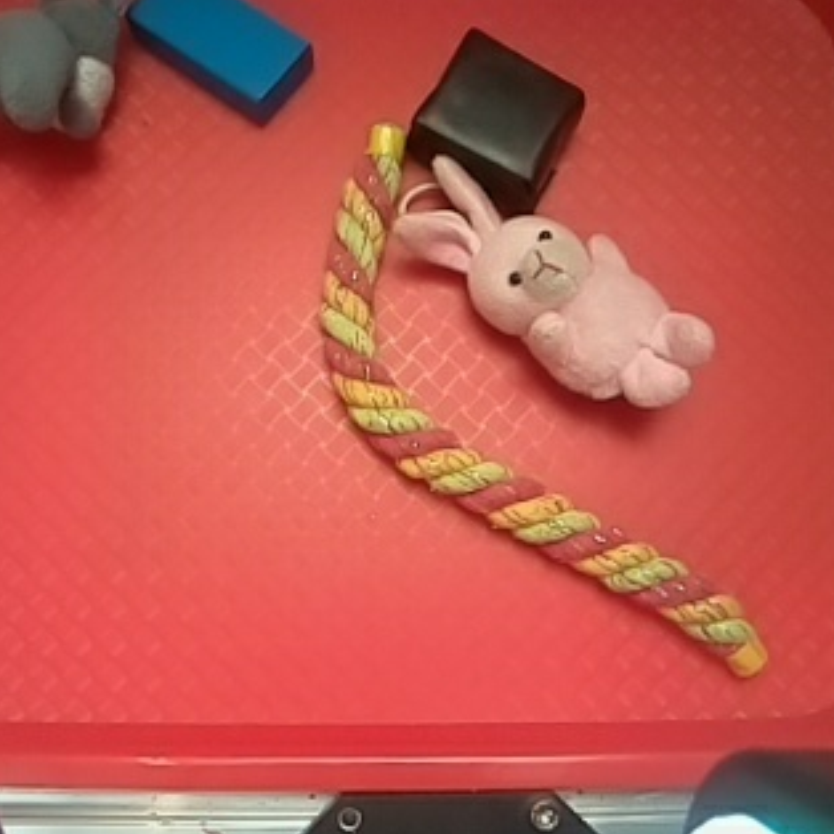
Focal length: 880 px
### Estimate the camera's range to the gray animal at column 33, row 65. Roughly is fine.
0.26 m

### Planning a pinch grasp on the black block at column 498, row 110: how wide is it? Roughly is fine.
0.05 m

### What's the depth of the pink plush bunny at column 577, row 298 in this frame? Roughly is fine.
0.26 m

